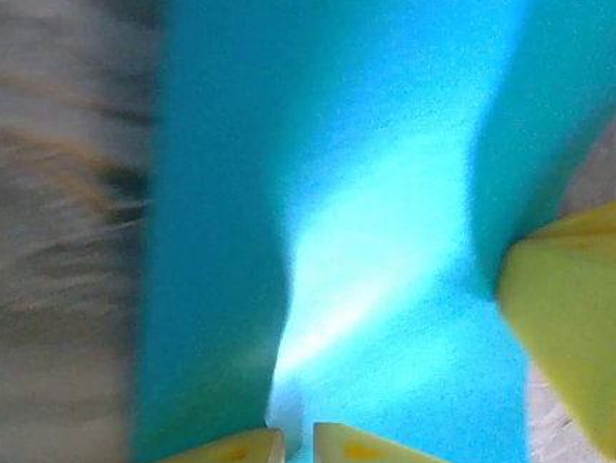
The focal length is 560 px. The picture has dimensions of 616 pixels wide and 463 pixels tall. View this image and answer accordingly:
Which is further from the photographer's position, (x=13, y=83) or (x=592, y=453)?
(x=592, y=453)

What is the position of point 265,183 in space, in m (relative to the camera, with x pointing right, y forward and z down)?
(-0.005, 0.071, -0.006)

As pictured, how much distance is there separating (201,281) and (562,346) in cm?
6.8

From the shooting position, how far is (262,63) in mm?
65

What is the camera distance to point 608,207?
12.3 centimetres

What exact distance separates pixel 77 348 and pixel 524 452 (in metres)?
0.137

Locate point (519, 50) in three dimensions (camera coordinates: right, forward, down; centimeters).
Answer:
(3.5, 9.4, -3.0)

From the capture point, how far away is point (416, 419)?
0.378 ft

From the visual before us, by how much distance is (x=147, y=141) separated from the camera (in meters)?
0.061

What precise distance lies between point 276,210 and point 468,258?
4.9cm

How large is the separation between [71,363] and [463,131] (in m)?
0.068

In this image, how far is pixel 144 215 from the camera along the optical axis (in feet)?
0.210

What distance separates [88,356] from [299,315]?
0.031 meters

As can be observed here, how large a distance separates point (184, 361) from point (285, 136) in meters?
0.032

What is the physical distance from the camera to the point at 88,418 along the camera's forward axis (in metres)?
0.068

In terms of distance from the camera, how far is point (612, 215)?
117mm

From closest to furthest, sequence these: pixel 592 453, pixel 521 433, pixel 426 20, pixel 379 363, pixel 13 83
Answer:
1. pixel 13 83
2. pixel 426 20
3. pixel 379 363
4. pixel 521 433
5. pixel 592 453

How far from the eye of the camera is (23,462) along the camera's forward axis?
0.211ft

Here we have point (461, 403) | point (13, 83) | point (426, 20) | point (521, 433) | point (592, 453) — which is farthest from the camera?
point (592, 453)

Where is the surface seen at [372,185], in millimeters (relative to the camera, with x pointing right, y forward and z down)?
(9, 83, -7)

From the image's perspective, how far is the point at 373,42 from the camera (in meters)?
0.074

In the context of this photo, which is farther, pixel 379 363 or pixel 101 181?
pixel 379 363
